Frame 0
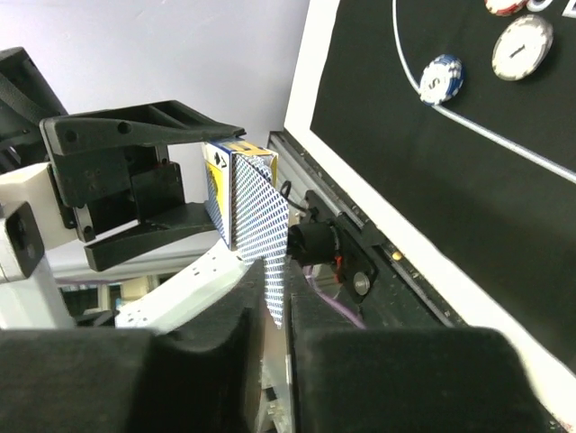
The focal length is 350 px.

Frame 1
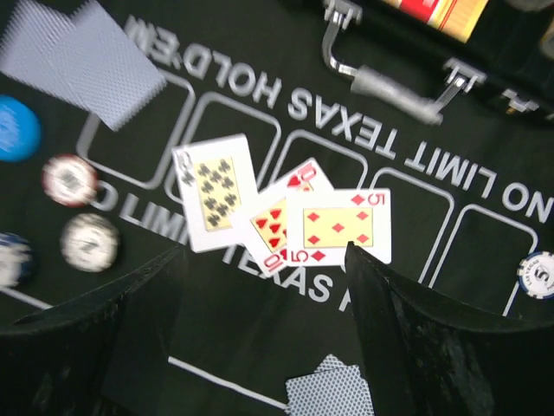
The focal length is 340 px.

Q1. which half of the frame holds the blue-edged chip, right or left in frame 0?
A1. right

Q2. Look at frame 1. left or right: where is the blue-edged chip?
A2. left

